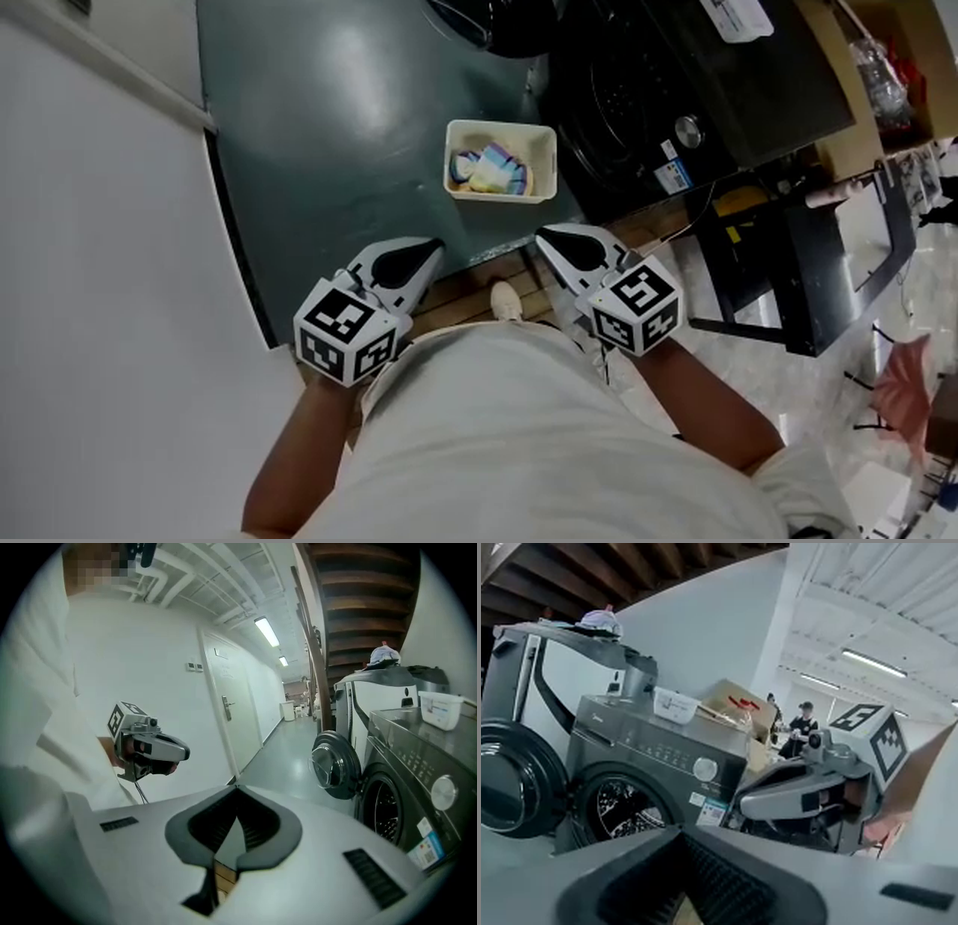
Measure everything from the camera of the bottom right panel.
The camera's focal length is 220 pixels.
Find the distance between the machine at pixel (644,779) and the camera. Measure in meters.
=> 0.657
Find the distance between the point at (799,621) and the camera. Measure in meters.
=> 3.526
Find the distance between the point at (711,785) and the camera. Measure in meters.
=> 0.631
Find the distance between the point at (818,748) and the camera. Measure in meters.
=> 0.250
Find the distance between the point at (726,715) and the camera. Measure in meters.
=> 1.458
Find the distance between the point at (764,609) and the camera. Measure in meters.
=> 1.890
